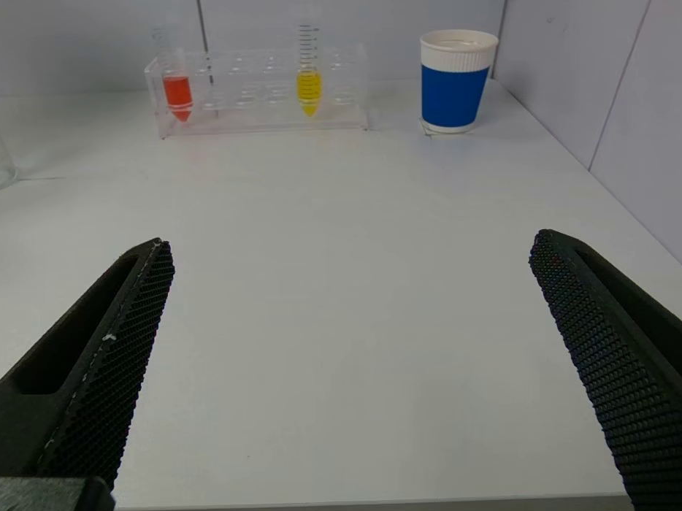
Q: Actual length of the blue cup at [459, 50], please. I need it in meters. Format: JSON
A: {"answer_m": 0.108}
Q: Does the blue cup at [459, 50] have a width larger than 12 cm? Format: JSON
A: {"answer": false}
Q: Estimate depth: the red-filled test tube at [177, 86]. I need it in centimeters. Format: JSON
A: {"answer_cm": 51.6}
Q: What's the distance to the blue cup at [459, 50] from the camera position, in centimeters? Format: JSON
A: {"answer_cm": 45.4}
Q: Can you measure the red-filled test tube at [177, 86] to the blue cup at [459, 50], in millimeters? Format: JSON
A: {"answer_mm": 296}
